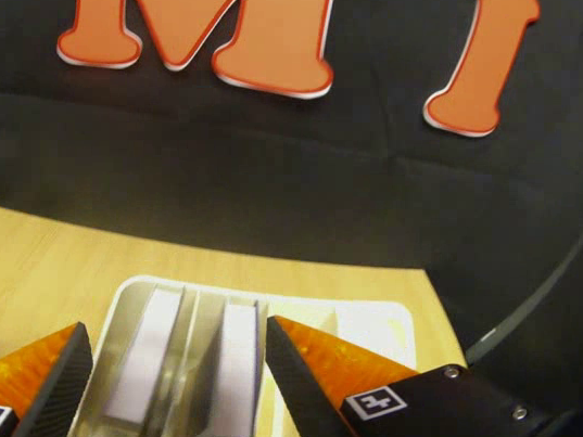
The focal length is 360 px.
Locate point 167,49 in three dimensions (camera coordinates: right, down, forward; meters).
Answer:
(-0.141, -0.239, 0.364)

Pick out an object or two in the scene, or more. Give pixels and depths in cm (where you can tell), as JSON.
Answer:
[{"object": "blue-spined book", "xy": [232, 377]}, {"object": "bookshelf", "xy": [390, 329], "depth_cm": 42.7}, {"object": "portrait-cover book", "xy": [142, 367]}, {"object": "pale wooden table", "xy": [10, 280], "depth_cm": 42.9}]

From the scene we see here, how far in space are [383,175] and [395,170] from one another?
22mm

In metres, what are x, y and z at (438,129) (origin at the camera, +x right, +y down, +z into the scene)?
(0.242, -0.141, 0.501)

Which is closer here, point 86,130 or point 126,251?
point 86,130

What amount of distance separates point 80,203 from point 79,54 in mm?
321

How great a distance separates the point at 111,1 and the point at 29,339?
545 millimetres

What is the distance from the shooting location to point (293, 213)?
1.991 ft

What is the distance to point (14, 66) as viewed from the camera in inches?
13.08

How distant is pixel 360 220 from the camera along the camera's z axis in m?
0.64

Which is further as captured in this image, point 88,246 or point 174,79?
point 88,246

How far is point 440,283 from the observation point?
83.3 cm

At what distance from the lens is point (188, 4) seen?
0.33 meters

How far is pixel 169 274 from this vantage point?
1.887 ft

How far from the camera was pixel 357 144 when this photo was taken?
0.51m

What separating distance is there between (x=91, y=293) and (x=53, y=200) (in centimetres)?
22.4

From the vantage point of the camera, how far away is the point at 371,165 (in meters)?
0.54

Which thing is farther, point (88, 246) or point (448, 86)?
point (88, 246)
